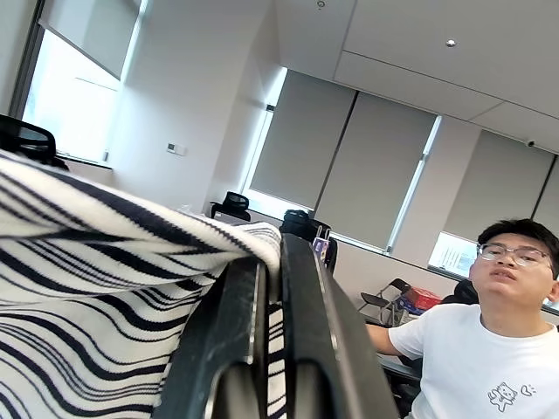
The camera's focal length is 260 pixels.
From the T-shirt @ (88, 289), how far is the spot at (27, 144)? about 194.0 centimeters
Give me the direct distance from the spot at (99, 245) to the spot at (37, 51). about 242.9 centimeters
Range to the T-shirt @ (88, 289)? about 8.1 centimeters
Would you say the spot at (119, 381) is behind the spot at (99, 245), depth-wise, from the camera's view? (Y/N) Y
